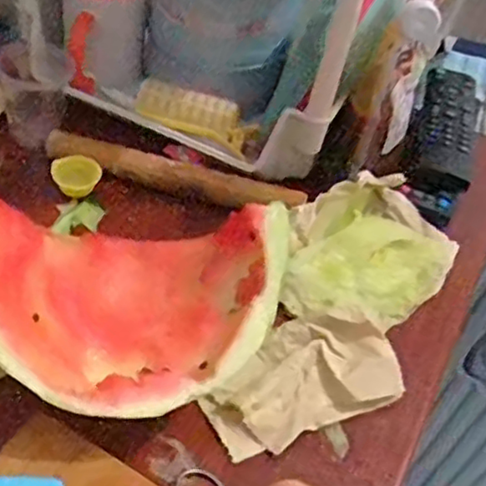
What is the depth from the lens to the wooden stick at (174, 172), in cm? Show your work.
Edges: (44, 142), (296, 206)
True size across the line of sight ≈ 20.7 cm
Size in pixels = √((296 − 44)² + (206 − 142)²) = 260 px
Focal length ≈ 660 px
Distance = focal length × true size ÷ size in pixels = 660 × 20.7 ÷ 260 = 52.5 cm
